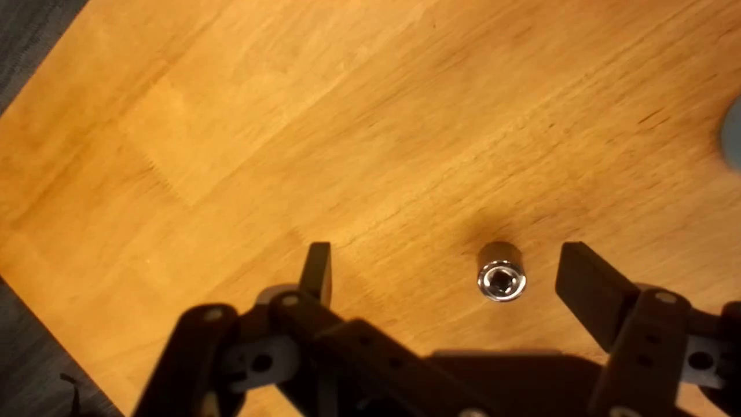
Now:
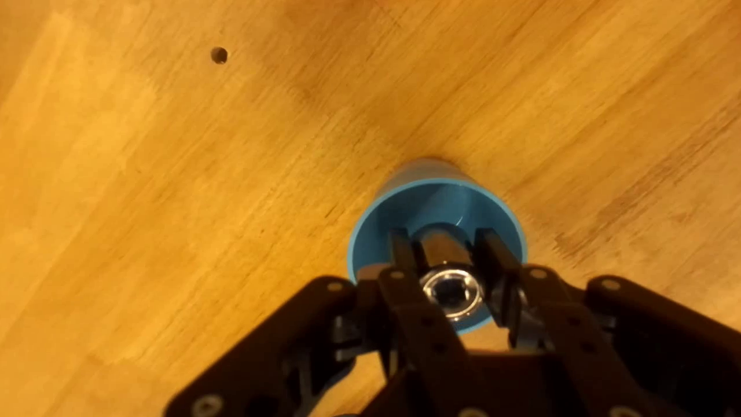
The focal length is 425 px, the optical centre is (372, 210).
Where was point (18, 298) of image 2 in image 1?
[240, 150]
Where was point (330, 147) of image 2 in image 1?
[687, 34]
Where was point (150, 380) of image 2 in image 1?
[345, 273]
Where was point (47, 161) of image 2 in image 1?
out of view
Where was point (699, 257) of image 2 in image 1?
out of view
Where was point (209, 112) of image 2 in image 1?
out of view
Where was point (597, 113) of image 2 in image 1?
out of view
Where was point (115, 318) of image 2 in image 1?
[336, 194]
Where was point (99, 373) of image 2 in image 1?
[293, 253]
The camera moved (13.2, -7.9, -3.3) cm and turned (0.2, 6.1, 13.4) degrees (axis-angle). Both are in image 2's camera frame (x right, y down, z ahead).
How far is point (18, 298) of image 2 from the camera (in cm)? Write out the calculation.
Same point in image 1: (240, 150)
Lens distortion: small
Corrected for the turn = (240, 150) rotated by (-0.2, -6.1, -13.4) degrees = (178, 188)
Parallax in x = 178 - 18 = 160 px
Pixels from centre = 178 - 372 = -194 px
Depth = (focal length * move right - pixels from centre * move ahead) / parallax = (425 * 13.2 - (-194) * (-3.3)) / 160 = (5610 - 640.2) / 160 = 4969.8 / 160 = 31.1 cm
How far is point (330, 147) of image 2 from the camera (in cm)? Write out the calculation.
Same point in image 1: (687, 34)
Lens distortion: small
Corrected for the turn = (687, 34) rotated by (-0.2, -6.1, -13.4) degrees = (577, -12)
Parallax in x = 577 - 330 = 247 px
Pixels from centre = 577 - 372 = 205 px
Depth = (focal length * move right - pixels from centre * move ahead) / parallax = (425 * 13.2 - 205 * (-3.3)) / 247 = (5610 - (-676.5)) / 247 = 6286.5 / 247 = 25.5 cm
